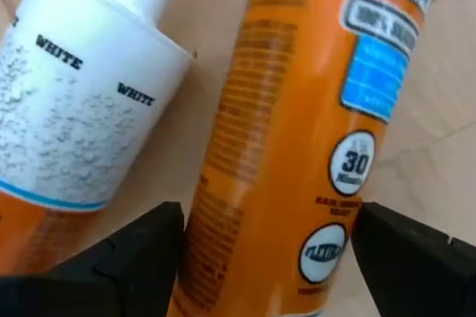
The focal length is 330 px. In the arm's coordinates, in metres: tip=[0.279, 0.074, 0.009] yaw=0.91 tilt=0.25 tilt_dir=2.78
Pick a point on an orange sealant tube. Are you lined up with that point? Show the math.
Orange sealant tube: pixel (332, 21)
Going straight down, the gripper lands at: (265, 210)
Offset right in the picture ≈ 0.014 m
Offset up in the picture ≈ 0.052 m
Picture right, in the arm's axes = (cos(yaw), sin(yaw)) = (cos(0.91), sin(0.91)) = (0.614, 0.790)
Picture up, in the arm's axes = (-sin(yaw), cos(yaw)) = (-0.790, 0.614)
Move = offset right × picture right + offset up × picture up = 0.014 × (0.614, 0.790) + 0.052 × (-0.790, 0.614) = (-0.032, 0.043) m
Target = tip + move = (0.279, 0.074) + (-0.032, 0.043) = (0.247, 0.117) m
Distance to move = √((-0.032)² + 0.043²) = 0.054 m
Lined up (within 0.02 m)? 0.054 ≥ 0.02, so no
